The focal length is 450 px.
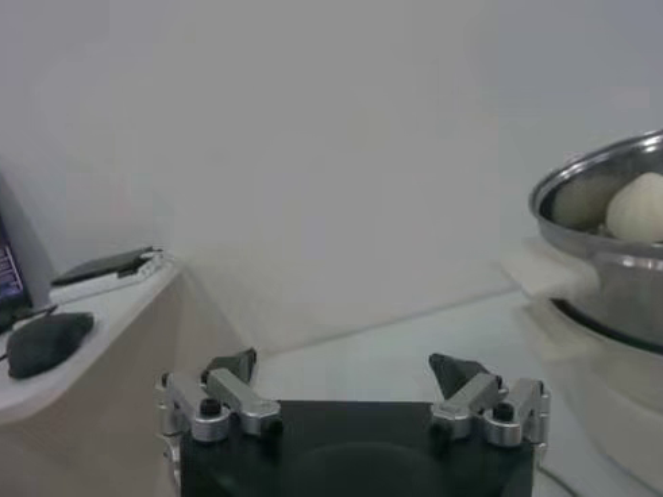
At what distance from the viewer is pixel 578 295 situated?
0.986ft

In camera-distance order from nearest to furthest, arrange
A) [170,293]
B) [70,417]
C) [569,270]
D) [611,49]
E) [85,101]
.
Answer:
[569,270]
[611,49]
[85,101]
[170,293]
[70,417]

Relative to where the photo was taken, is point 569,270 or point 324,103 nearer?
point 569,270

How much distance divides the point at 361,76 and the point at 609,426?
19.13 inches

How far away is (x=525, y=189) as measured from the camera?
632mm

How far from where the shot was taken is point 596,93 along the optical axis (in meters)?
0.586

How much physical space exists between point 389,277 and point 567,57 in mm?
380

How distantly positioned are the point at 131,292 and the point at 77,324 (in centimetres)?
13.3

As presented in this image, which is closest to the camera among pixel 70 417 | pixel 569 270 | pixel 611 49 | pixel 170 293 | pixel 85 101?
pixel 569 270

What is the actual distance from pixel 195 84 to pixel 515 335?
55.2 centimetres

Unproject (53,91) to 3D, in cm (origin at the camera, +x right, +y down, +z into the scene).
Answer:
(-40.7, -23.0, 64.1)

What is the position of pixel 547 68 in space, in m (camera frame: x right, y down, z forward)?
(0.283, -0.236, 0.581)

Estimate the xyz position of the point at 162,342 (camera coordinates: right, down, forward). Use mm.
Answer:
(-289, 160, 754)

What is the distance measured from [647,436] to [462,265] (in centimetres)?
37.0

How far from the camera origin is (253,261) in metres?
0.696

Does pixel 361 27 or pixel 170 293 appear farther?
pixel 170 293

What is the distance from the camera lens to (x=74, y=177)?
26.69 inches

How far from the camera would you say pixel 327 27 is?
1.930ft

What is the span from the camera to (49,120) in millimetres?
654

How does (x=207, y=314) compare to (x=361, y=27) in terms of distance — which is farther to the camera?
(x=207, y=314)

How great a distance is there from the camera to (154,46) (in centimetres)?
61.2

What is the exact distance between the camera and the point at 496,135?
2.010ft

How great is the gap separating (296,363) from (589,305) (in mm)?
464
